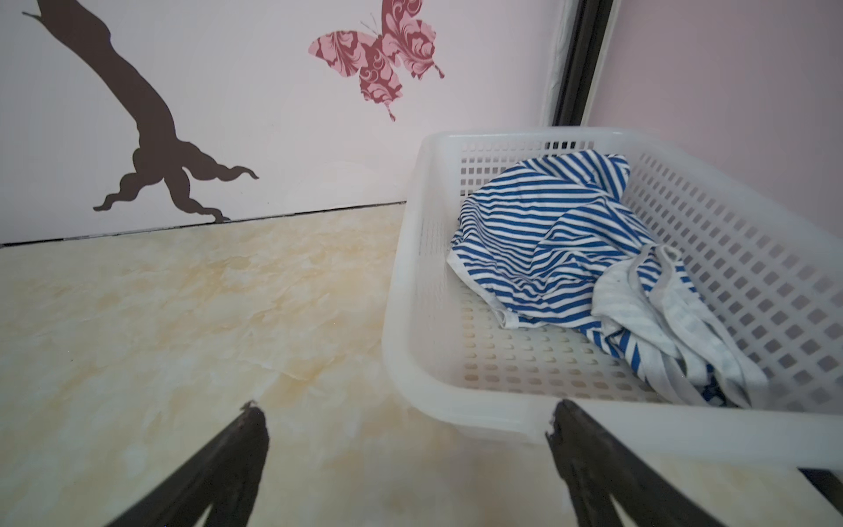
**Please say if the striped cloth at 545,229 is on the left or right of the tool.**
right

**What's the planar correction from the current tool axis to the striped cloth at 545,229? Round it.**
right 15 centimeters and down 4 centimeters

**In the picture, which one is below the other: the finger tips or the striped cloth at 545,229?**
the finger tips

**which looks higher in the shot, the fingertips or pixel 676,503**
the fingertips

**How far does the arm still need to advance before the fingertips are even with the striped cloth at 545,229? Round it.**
approx. 24 centimeters

